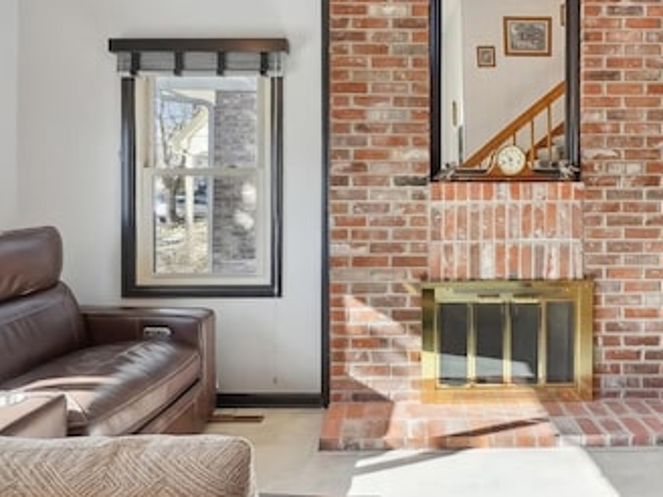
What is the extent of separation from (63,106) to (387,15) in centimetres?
179

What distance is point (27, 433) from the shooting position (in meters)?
1.89

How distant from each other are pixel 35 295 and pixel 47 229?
34cm

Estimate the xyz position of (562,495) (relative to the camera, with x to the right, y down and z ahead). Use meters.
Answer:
(0.91, 0.96, 2.54)

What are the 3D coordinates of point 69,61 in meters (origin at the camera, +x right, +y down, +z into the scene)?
(-1.37, -1.01, 3.59)

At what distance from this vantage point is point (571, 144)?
3317 millimetres

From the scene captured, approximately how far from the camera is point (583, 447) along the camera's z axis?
2911mm

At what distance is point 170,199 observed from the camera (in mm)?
3676

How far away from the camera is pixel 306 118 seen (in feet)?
11.3

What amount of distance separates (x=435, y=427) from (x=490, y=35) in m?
2.02

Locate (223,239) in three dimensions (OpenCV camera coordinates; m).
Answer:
(-0.57, -0.06, 3.67)

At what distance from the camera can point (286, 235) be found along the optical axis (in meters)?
3.54

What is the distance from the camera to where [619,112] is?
3.19 metres

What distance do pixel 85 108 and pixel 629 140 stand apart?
9.48 ft

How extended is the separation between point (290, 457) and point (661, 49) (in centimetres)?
273

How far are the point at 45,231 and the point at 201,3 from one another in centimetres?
138

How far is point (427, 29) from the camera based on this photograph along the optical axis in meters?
3.24

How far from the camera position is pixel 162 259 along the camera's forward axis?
146 inches

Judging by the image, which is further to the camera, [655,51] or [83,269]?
[83,269]
